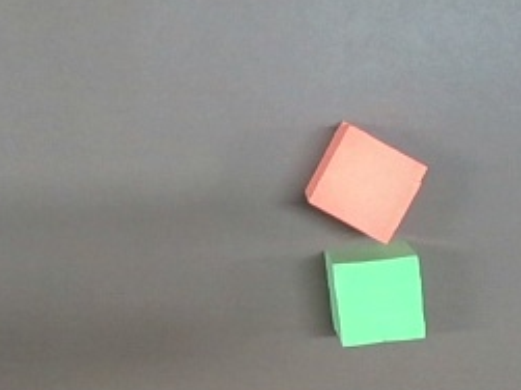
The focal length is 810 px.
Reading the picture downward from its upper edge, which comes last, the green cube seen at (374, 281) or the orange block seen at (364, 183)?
the green cube
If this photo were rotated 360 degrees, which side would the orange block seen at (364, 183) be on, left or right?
right
